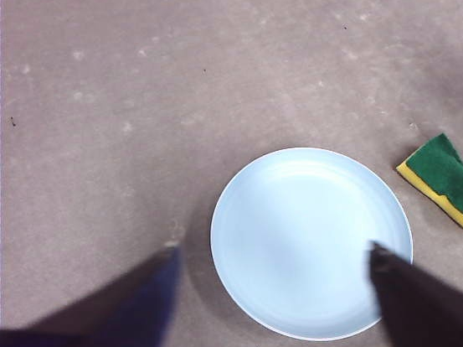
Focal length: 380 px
Depth-wise, along the approach, the plate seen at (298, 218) lies in front of the fingers by 24.8 centimeters.
Centering the tool tip on the plate calls for a sideways translation of 2.6 centimeters right.
